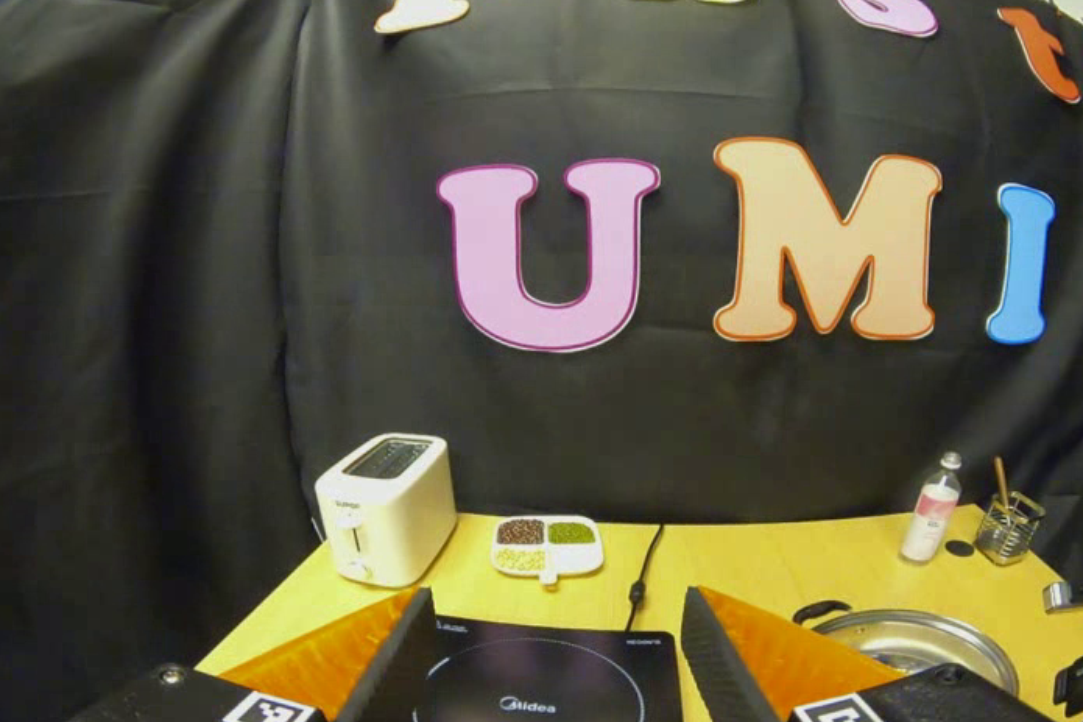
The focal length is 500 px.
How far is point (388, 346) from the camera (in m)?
0.709
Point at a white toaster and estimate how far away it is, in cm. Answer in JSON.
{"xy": [384, 490], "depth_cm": 53.3}
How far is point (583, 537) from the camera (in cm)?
68.7
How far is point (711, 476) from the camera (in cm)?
70.5
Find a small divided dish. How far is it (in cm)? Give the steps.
Position in the image: (543, 549)
Edges: (491, 551), (602, 551)
Size in the image = 602 − 491 = 111 px
Real size ≈ 15.4 cm
Distance from the camera = focal length × real size / size in the image = 500 × 15.4 / 111 = 69.4 cm
